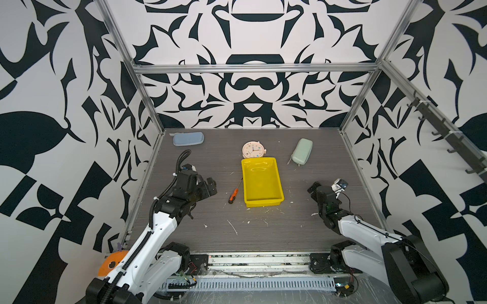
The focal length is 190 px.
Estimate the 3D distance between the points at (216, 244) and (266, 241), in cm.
21.1
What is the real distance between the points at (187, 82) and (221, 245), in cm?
82.0
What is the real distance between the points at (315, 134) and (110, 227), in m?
1.189
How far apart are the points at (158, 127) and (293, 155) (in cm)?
85.8
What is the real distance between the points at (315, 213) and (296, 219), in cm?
9.6
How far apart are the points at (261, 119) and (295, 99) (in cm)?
24.2
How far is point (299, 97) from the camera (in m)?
1.116
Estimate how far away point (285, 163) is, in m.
1.058
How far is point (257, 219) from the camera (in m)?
0.876
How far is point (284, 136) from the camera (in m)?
1.244
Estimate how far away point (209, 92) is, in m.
1.089
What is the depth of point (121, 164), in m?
0.898
